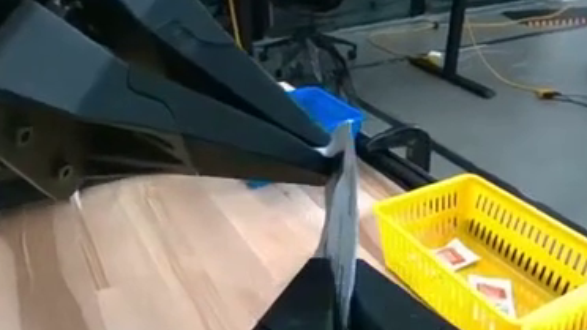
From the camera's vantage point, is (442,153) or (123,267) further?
(442,153)

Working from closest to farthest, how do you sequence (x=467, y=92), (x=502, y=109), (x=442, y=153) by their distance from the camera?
(x=442, y=153)
(x=502, y=109)
(x=467, y=92)

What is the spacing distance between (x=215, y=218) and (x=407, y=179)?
21.1 cm

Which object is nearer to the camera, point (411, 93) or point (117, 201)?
point (117, 201)

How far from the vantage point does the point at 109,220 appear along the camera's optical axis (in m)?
0.50

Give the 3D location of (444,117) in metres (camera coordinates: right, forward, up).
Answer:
(0.833, 2.838, 0.259)

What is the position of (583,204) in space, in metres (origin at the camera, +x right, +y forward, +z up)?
(1.172, 2.045, -0.160)

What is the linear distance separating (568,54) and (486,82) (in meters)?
0.92

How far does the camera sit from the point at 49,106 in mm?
110

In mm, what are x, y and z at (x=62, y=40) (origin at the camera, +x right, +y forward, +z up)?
(-50, 111, 27)

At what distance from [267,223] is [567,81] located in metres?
3.31

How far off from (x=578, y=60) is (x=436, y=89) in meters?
1.17

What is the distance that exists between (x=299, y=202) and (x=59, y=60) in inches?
16.85

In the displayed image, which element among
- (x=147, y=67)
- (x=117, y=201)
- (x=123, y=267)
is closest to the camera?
(x=147, y=67)

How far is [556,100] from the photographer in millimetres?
3014

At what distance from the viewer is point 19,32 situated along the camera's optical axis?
0.350ft

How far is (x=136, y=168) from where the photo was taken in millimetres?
138

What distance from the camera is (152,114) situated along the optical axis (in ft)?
0.38

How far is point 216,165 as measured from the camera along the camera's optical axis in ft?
0.41

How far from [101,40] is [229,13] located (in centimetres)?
296.5

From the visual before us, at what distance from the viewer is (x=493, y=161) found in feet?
7.79

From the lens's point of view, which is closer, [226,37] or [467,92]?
[226,37]

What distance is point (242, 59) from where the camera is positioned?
0.418ft
